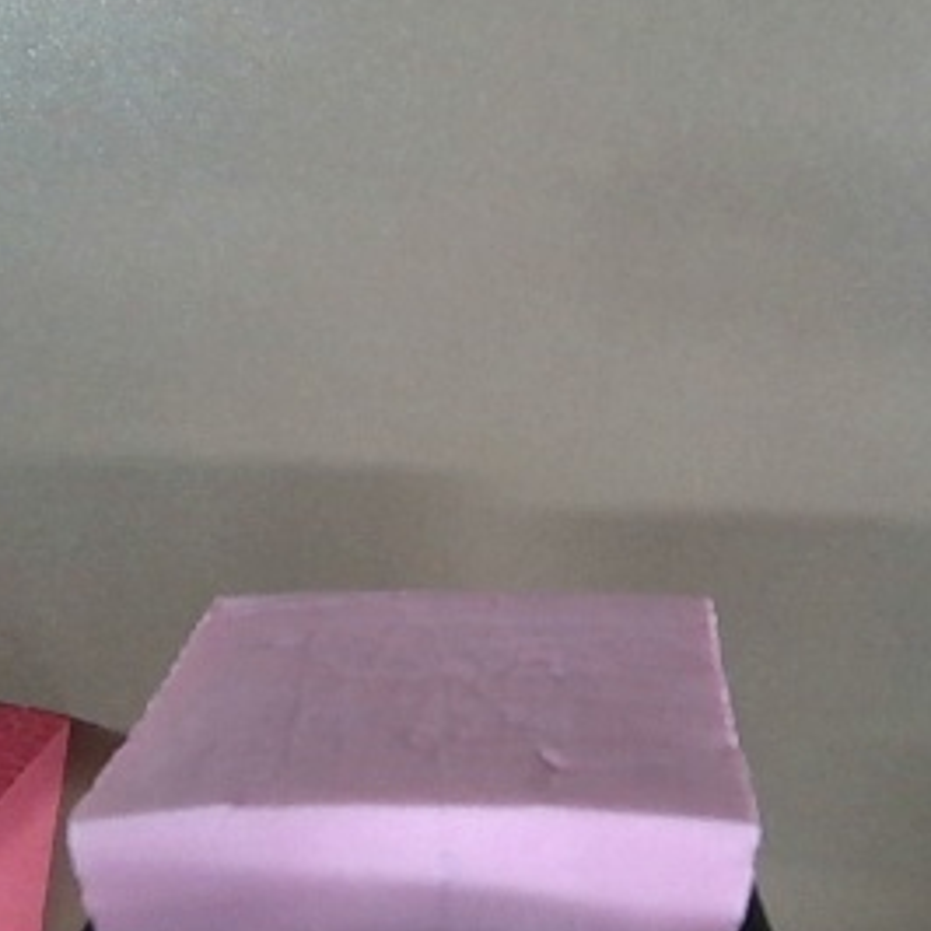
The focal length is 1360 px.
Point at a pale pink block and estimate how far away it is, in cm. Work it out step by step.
Position in the image: (358, 778)
Edges: (99, 782), (747, 782)
Size in pixels = 747 - 99 = 648 px
True size ≈ 6.1 cm
Depth = focal length · true size / size in pixels = 1360 · 6.1 / 648 = 12.8 cm
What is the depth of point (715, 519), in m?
0.250
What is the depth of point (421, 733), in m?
0.134
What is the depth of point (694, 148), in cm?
23.5
